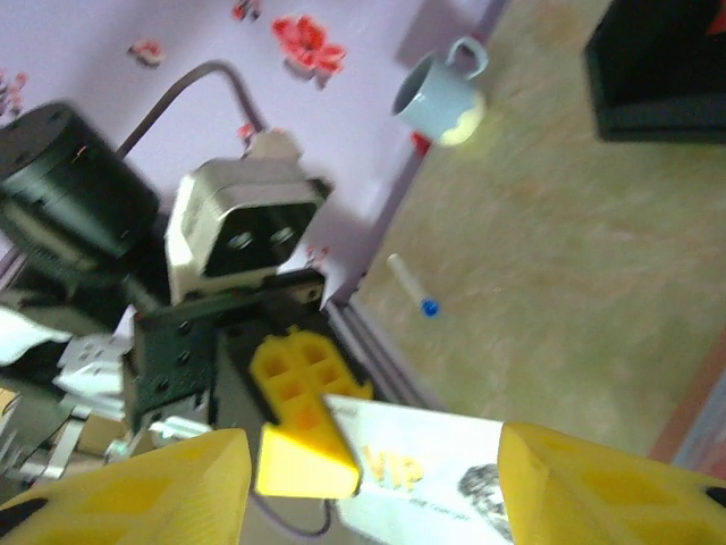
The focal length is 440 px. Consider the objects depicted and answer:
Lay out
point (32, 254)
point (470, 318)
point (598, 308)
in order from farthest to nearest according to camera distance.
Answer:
point (470, 318)
point (598, 308)
point (32, 254)

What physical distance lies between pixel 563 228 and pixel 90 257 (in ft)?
1.096

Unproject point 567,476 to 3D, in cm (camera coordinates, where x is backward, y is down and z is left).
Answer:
(-6.8, 3.1, -3.1)

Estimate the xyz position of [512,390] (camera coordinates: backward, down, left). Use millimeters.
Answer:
(-341, 90, -113)

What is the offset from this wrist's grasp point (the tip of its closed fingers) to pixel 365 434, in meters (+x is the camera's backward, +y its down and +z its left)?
(-0.063, 0.020, 0.002)

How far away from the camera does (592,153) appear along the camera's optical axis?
0.369 m

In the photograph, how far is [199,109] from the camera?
2.160ft

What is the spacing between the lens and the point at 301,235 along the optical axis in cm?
17.9

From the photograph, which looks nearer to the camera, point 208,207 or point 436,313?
point 208,207

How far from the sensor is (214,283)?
19.5cm

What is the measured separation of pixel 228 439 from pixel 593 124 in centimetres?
40.6

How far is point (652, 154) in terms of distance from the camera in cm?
31.5

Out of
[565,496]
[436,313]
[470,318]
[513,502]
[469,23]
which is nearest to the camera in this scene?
[565,496]

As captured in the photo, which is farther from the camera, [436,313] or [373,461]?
[436,313]

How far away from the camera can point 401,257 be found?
608 millimetres

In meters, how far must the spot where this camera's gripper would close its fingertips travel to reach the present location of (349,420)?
0.071

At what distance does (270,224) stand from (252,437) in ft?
0.261

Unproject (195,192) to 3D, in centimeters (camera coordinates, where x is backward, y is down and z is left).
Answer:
(-15.2, -2.8, 5.9)

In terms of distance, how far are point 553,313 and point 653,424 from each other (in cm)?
11.0

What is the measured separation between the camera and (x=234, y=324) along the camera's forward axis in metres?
0.185

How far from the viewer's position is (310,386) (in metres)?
0.174

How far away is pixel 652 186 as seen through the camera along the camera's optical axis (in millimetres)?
304

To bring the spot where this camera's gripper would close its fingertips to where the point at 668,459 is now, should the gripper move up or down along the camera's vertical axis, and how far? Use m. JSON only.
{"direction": "down", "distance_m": 0.059}

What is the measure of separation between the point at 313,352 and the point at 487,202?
0.344 meters

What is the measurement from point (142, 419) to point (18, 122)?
0.150 m

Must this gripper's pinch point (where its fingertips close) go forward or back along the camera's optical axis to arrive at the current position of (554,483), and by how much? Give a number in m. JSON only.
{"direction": "back", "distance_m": 0.027}
